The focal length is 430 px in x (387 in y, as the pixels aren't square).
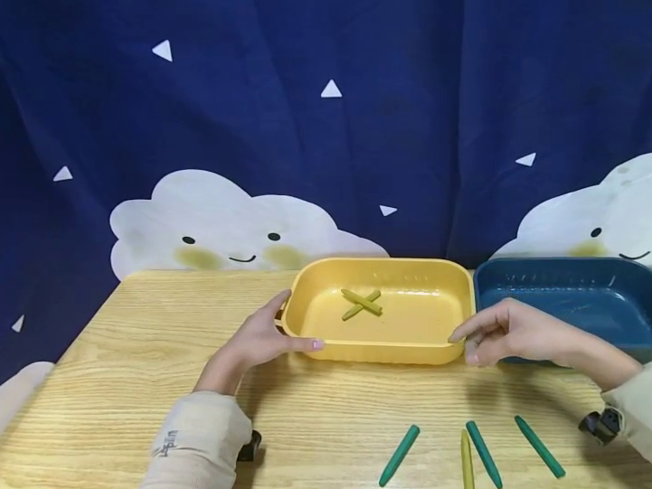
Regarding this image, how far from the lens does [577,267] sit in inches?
22.73

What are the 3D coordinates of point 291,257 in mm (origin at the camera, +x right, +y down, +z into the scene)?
(-52, 23, 704)

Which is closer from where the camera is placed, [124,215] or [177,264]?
[124,215]

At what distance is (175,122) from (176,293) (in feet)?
1.03

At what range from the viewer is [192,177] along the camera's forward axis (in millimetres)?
605

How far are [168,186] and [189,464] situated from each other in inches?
15.31

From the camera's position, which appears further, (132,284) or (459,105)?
(132,284)

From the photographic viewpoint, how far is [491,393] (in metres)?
0.49

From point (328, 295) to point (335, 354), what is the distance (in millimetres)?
114

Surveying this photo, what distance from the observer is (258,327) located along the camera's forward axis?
1.636 ft

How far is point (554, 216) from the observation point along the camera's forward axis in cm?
56.9

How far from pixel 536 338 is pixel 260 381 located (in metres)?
0.35

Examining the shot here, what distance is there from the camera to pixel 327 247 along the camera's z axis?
0.68 m

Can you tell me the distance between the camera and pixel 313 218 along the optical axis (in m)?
0.63

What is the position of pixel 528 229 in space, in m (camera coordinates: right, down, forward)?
(0.289, -0.023, 0.586)

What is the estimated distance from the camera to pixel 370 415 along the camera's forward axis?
50.0 centimetres

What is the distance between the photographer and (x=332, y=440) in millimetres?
488

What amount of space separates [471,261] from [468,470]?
1.038 feet

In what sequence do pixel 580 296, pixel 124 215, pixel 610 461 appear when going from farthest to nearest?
pixel 124 215
pixel 580 296
pixel 610 461

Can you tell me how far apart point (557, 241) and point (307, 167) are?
375mm

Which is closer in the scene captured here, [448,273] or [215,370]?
[215,370]

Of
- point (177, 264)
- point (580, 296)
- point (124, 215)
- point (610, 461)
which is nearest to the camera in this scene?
point (610, 461)

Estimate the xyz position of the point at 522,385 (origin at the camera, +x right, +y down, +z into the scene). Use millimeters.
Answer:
(234, 187, 492)
